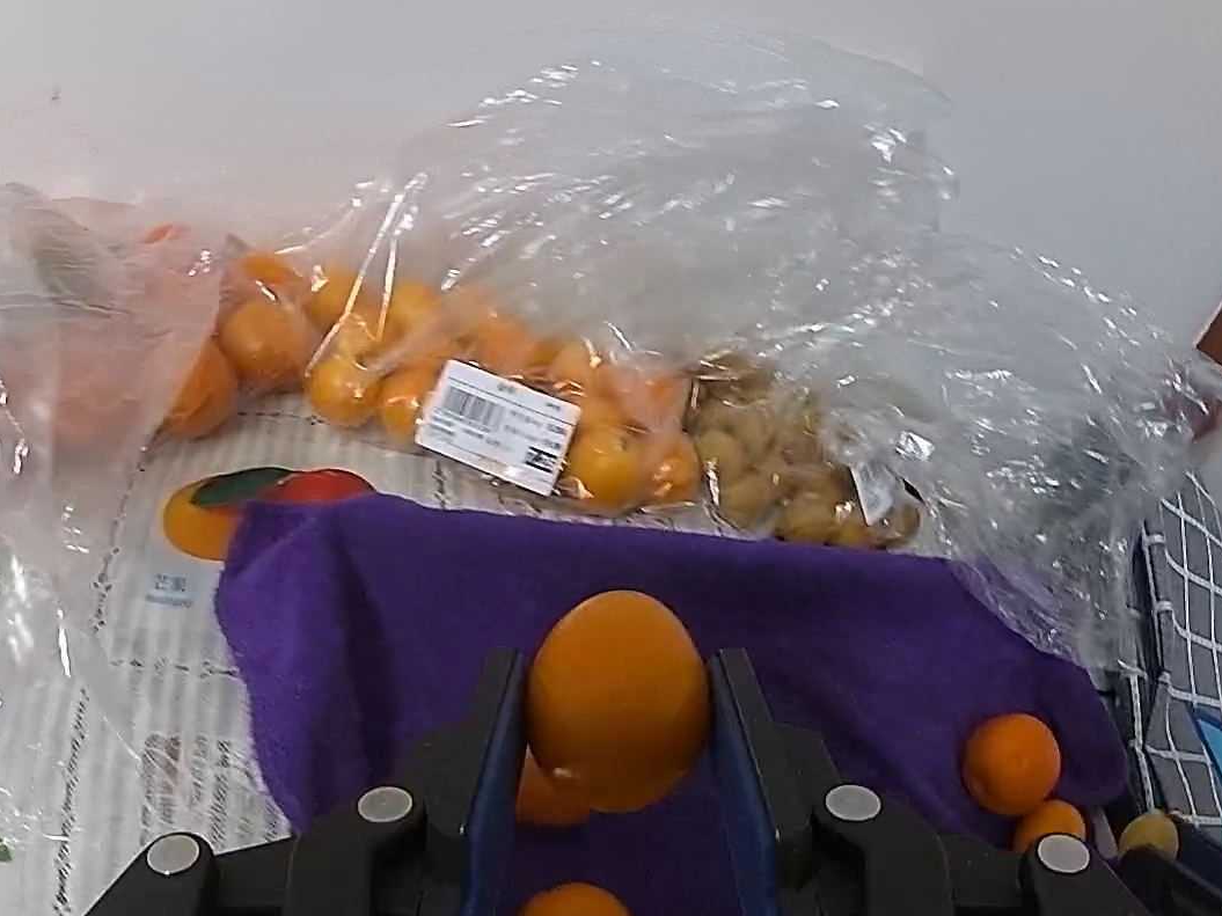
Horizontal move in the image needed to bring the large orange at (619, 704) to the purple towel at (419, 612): left.
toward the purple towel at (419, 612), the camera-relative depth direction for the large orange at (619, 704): farther
